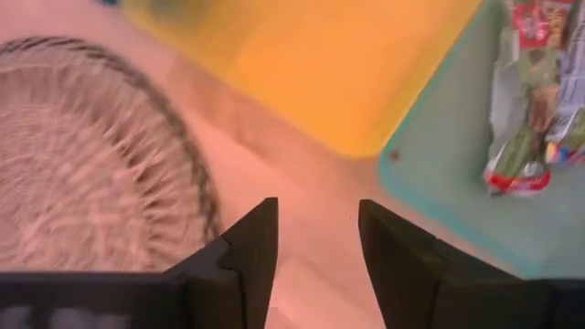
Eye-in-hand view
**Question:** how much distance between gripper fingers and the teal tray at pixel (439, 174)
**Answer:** 13.2cm

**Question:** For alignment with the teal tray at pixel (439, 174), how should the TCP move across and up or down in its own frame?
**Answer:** 9.1cm right and 2.3cm down

